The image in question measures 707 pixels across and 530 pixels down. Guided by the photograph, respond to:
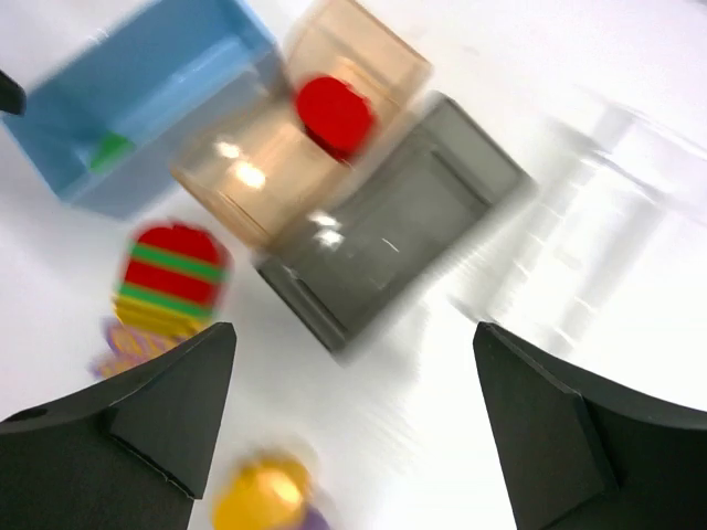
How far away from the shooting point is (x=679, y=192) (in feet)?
1.038

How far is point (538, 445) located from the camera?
0.098m

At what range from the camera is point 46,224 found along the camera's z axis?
33.4 cm

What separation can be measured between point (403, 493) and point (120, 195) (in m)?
0.283

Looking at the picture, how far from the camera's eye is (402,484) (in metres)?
0.308

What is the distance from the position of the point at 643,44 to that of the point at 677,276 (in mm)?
177

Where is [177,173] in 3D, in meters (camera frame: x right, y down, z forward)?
(-0.112, -0.059, 0.264)

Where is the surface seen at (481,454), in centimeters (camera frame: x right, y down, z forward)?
(8.5, 13.1, 30.8)

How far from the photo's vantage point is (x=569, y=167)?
0.321 meters

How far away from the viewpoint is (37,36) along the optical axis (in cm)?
34.6

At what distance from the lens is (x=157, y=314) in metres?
0.291

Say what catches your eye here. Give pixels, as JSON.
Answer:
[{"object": "green lego", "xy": [112, 149]}, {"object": "clear bin", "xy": [619, 221]}]

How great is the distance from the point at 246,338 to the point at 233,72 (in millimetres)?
181

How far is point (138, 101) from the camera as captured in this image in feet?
1.069

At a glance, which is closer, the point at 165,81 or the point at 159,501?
the point at 159,501

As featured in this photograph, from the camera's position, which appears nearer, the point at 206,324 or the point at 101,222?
the point at 206,324

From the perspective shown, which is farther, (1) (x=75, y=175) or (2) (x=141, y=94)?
(2) (x=141, y=94)

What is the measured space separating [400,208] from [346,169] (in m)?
0.050
